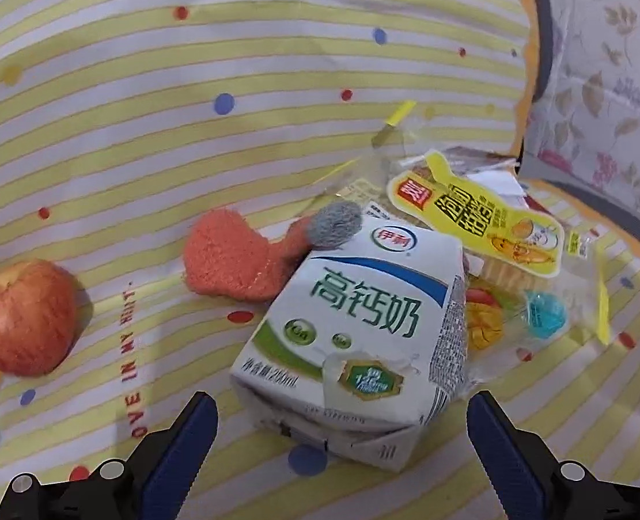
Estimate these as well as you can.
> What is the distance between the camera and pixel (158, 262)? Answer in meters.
0.244 meters
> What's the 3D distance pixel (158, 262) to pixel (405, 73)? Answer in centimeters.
25.0 centimeters
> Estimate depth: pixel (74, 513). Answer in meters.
0.050 meters
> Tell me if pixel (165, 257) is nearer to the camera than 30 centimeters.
Yes
